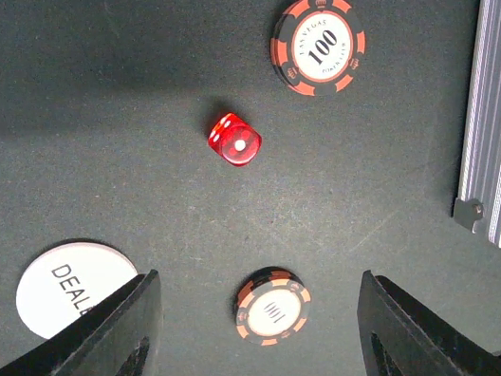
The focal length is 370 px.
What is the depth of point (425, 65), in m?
0.177
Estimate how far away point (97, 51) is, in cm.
13.2
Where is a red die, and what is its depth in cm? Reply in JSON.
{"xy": [233, 139], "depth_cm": 14.2}
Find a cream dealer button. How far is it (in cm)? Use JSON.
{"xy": [77, 287], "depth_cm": 15.3}
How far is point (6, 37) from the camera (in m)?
0.122
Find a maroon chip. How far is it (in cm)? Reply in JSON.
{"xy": [272, 306], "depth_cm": 18.3}
